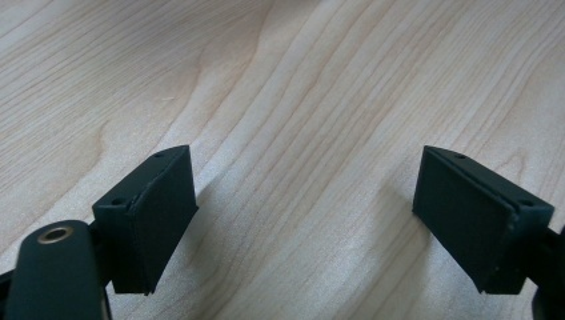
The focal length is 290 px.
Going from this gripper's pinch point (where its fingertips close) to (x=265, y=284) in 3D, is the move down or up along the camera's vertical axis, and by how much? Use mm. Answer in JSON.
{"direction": "down", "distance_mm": 38}

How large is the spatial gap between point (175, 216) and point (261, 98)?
0.065 m

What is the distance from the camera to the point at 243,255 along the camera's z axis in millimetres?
96

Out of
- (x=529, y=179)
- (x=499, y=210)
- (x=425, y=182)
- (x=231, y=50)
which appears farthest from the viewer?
(x=231, y=50)

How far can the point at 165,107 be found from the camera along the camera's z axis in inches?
4.82

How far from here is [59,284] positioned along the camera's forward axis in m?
0.048

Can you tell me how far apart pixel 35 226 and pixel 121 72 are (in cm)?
7.1

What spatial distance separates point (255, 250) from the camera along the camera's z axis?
0.097 m

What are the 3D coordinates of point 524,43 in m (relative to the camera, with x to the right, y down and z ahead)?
(0.118, -0.057, 0.140)

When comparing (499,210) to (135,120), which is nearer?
(499,210)

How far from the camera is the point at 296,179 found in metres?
0.108

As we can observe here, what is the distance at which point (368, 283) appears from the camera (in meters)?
0.093

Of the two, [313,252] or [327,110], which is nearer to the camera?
[313,252]

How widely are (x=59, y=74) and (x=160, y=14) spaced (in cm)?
5.6

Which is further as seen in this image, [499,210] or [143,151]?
[143,151]

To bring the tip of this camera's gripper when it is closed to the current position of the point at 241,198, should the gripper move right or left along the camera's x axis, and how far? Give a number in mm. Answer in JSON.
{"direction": "left", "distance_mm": 25}

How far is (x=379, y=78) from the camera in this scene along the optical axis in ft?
0.426

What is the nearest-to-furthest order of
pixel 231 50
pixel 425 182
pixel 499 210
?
1. pixel 499 210
2. pixel 425 182
3. pixel 231 50

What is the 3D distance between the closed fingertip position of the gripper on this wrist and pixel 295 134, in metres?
0.014

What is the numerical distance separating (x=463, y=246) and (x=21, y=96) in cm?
17.5

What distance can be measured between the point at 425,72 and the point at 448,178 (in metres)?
0.073

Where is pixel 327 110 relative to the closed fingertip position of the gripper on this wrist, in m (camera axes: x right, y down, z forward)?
(0.009, -0.023, 0.011)

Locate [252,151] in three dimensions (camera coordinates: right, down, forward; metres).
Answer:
(-0.012, -0.003, 0.113)

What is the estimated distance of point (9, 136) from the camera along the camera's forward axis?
0.380ft

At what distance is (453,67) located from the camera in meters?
0.133

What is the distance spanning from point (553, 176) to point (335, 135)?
0.083 m

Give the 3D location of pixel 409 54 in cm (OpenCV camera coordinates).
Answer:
(6.0, -5.0, 13.7)
